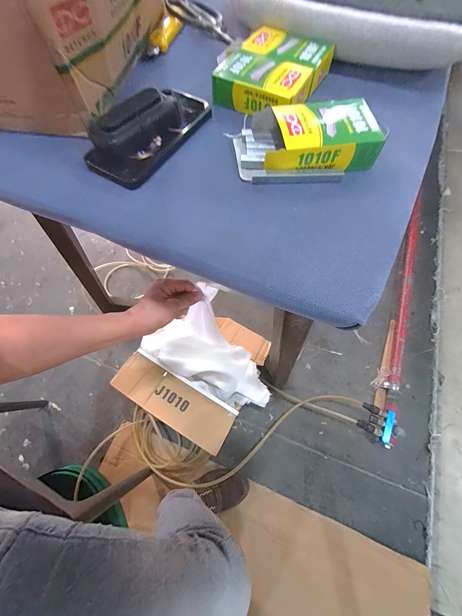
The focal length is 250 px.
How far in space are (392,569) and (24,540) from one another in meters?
0.894

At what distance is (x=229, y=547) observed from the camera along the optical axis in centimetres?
37.0

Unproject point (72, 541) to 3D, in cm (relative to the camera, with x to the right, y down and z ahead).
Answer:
(-21.2, 31.4, 33.6)

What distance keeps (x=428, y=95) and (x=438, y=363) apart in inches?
34.59

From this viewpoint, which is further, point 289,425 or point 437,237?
point 437,237

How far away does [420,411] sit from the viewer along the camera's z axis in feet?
2.771

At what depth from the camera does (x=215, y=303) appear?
1.014 m

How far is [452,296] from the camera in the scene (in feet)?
3.269

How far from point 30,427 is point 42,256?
0.720 metres

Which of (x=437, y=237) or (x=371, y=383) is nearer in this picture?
(x=371, y=383)

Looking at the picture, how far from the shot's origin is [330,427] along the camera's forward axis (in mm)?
835

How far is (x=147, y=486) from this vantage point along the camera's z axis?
2.748 feet

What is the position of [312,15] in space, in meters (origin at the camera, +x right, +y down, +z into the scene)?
(0.109, -0.392, 0.335)

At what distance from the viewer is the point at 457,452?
2.615ft

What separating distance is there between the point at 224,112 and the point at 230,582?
2.062 ft

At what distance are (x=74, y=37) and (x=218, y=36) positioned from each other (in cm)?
27.4

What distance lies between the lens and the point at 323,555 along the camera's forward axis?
27.94 inches

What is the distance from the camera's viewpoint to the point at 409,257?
1.048 meters

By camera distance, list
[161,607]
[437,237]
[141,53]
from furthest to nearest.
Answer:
[437,237], [141,53], [161,607]

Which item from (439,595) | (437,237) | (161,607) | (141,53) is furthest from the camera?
(437,237)

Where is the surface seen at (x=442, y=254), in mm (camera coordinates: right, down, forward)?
(917, -234, 1084)

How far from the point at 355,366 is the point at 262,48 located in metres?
0.919

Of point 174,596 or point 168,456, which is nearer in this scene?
point 174,596
